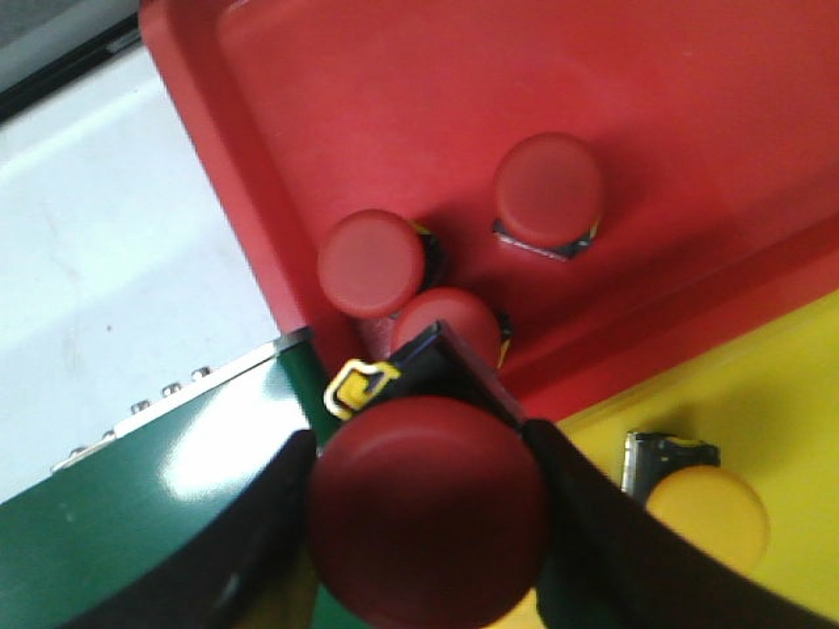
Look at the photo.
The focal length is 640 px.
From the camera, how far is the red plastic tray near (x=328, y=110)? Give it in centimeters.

30.9

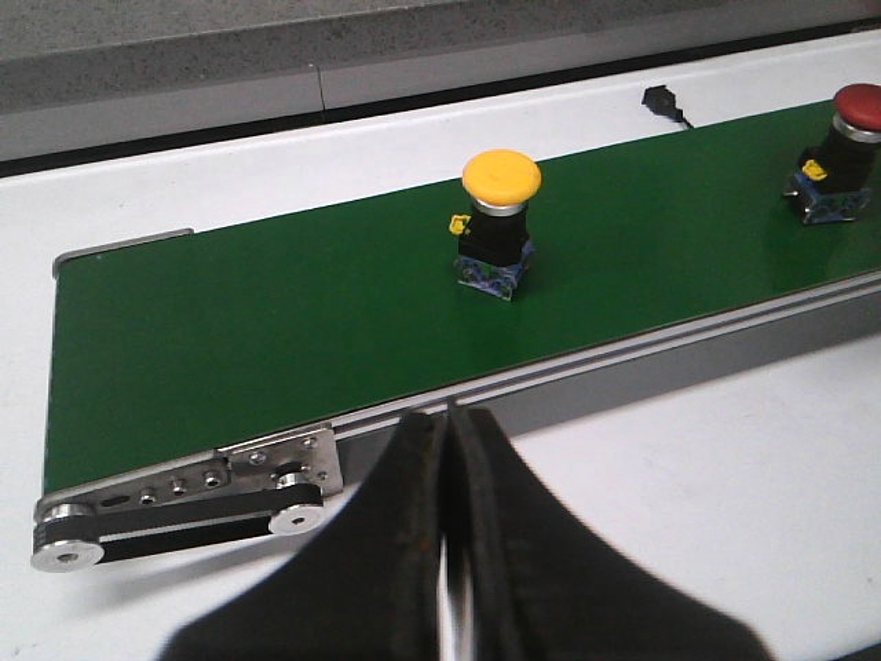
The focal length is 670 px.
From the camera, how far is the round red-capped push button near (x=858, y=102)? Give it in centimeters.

35.7

